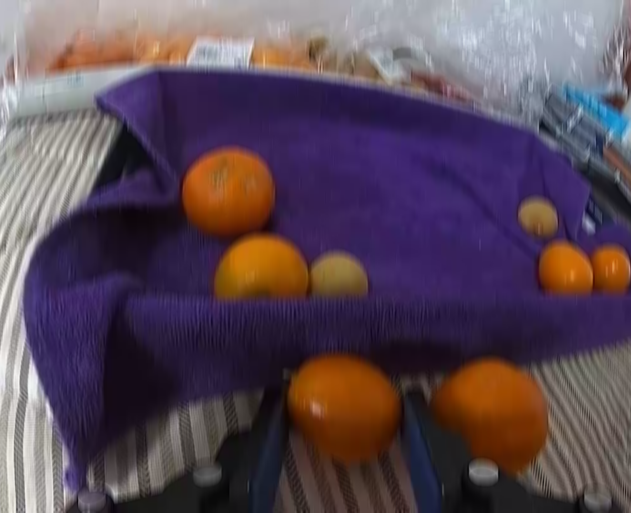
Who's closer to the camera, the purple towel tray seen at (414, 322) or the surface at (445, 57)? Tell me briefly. Looks like the purple towel tray seen at (414, 322).
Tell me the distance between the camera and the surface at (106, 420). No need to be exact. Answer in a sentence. I'd estimate 0.10m.
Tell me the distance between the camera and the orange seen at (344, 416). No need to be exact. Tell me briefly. 0.10m or so.
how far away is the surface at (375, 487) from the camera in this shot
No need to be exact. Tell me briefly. Around 0.11m.
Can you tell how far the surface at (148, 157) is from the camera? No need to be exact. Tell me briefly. About 0.17m from the camera.
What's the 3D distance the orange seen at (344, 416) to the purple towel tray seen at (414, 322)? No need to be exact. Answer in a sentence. They're about 0.04m apart.
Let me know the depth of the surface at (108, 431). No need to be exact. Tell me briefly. Roughly 0.10m.
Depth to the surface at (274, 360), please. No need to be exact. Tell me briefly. Estimated at 0.12m.
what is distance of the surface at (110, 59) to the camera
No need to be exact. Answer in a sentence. Its depth is about 0.29m.
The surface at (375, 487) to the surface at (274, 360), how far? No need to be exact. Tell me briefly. About 0.05m.
